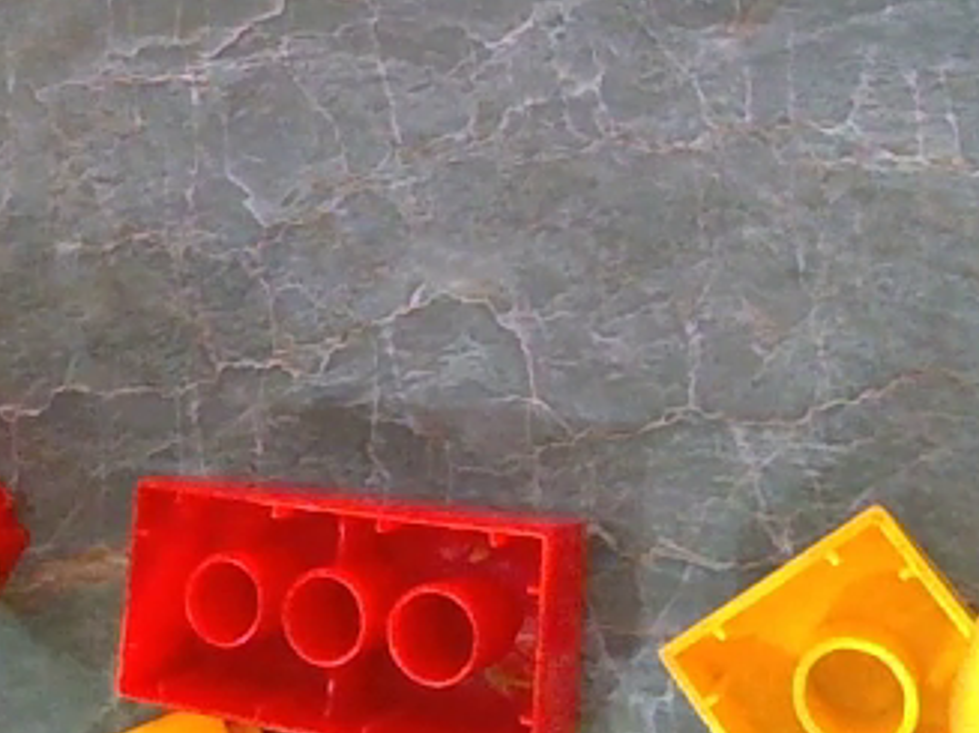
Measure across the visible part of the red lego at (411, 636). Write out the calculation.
Real span ≈ 6.5 cm
Endpoints: (127, 606), (580, 654)
Apparent span = √((580 - 127)² + (654 - 606)²) = 456 px
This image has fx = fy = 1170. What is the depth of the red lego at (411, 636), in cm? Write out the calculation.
Depth = focal length × real span / apparent span = 1170 × 6.5 / 456 = 16.7 cm
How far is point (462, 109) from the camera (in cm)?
18.6
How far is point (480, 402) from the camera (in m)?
0.178
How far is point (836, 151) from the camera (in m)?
0.162
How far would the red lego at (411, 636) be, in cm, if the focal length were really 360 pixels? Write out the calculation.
Depth = focal length × real span / apparent span = 360 × 6.5 / 456 = 5.1 cm
